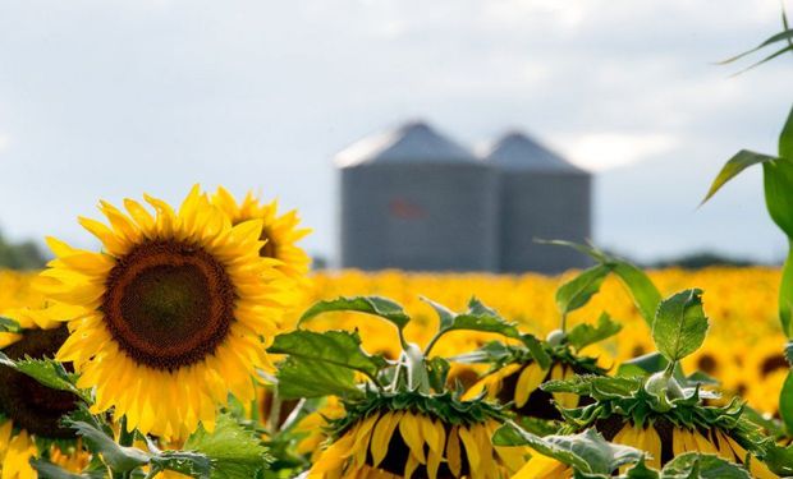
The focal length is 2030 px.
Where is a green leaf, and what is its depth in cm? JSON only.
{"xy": [626, 277], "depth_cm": 231.0}
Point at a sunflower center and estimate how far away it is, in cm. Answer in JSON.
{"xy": [168, 304], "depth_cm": 202.5}
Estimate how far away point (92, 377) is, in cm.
200.4
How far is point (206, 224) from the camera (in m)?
2.03
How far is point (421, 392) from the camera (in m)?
2.00
